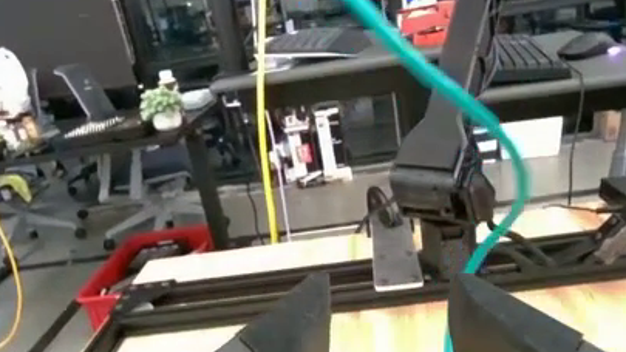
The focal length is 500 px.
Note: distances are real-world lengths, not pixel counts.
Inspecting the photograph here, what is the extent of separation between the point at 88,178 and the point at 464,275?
373.1 centimetres

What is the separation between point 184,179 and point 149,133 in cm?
114.2

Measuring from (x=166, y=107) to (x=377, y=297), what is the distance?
4.756 feet

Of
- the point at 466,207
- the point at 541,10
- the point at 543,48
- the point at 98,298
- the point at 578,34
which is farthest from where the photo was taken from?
the point at 541,10

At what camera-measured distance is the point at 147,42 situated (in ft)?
11.223

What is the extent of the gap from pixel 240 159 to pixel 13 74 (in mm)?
1432

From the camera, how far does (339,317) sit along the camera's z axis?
1.682 feet

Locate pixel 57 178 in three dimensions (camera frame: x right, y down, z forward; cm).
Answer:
(-167.4, 1.9, 333.9)

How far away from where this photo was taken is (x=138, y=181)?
2.729 meters

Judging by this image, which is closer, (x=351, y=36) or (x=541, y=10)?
(x=351, y=36)

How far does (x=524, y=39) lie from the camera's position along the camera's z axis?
1057 millimetres

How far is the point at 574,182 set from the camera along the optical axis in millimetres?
2570

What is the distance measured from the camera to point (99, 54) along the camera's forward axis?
3274mm

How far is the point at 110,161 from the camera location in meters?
2.739

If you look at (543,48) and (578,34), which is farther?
(578,34)

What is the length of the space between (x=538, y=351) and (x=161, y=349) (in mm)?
512

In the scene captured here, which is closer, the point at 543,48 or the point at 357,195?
the point at 543,48

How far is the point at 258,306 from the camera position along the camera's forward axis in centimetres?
53.3

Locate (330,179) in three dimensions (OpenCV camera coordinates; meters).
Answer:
(0.113, 0.029, 3.286)

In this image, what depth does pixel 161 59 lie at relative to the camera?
344.9cm

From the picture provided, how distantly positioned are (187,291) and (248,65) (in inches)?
20.00

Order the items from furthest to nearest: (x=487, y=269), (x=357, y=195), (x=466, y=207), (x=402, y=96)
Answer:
1. (x=357, y=195)
2. (x=402, y=96)
3. (x=487, y=269)
4. (x=466, y=207)

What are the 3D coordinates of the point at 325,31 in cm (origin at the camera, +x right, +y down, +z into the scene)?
(2.6, -28.9, 102.6)
